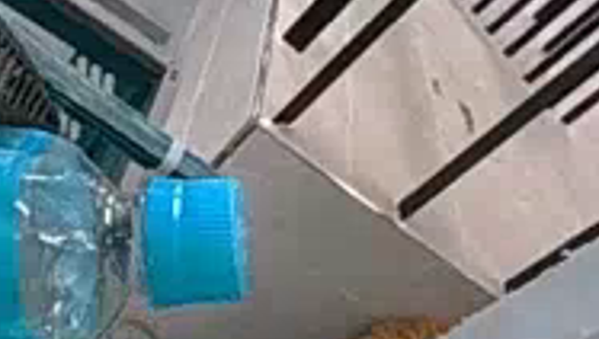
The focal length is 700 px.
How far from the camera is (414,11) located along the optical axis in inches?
90.69

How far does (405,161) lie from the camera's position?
1384 millimetres

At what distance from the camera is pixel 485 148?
1182 millimetres

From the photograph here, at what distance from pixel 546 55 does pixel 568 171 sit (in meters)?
1.165

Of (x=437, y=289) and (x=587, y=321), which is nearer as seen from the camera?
(x=587, y=321)

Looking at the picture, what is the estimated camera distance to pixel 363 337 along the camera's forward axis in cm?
130.8

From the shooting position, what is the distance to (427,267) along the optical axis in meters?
1.214

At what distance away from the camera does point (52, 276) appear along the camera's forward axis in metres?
0.156

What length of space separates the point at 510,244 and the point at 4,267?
1.448m

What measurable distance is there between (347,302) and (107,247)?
3.685ft

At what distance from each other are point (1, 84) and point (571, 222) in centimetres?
197.8

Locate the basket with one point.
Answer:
(120, 75)

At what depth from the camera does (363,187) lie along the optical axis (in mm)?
1175

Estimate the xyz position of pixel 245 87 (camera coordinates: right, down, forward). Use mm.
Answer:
(-95, -138, 1222)

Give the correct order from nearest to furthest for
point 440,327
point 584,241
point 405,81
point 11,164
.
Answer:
point 11,164 < point 584,241 < point 440,327 < point 405,81

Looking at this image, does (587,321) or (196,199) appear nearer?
(196,199)

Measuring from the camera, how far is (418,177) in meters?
1.378

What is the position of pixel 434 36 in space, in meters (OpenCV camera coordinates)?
(0.424, -0.415, 2.279)
